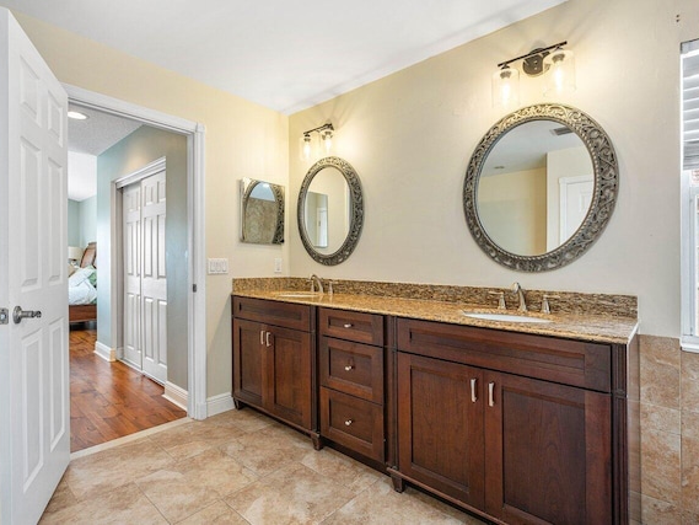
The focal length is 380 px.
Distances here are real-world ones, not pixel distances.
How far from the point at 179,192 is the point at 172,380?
156 centimetres

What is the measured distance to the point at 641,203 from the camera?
1.69 m

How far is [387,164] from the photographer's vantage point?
2.61 m

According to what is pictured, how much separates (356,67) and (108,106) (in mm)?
1579

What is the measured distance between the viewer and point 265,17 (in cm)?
203

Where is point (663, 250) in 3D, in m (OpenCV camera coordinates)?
(1.34, -0.05, 1.64)

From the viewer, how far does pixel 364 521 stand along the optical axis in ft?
5.42

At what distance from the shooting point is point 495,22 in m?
2.04

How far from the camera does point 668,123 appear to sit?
1630mm

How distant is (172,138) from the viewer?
3.13 m

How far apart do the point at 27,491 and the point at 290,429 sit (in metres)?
1.41

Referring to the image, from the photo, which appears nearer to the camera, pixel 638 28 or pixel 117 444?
pixel 638 28

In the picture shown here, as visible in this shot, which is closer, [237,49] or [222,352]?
[237,49]

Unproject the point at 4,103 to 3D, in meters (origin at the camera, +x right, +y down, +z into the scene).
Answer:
(-1.25, -0.57, 1.35)

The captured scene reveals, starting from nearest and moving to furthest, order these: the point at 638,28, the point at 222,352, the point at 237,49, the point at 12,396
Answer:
the point at 12,396 < the point at 638,28 < the point at 237,49 < the point at 222,352

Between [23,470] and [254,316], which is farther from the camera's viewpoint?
[254,316]

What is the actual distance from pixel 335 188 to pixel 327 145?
13.8 inches

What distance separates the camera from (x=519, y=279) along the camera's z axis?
202 cm

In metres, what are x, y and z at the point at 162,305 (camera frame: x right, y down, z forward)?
(-1.72, 0.40, 3.44)

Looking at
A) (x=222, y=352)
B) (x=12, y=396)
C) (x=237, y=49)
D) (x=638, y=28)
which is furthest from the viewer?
(x=222, y=352)

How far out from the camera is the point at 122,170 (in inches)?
156

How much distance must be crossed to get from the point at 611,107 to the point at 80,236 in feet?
32.1

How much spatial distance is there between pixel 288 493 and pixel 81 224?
8851 mm
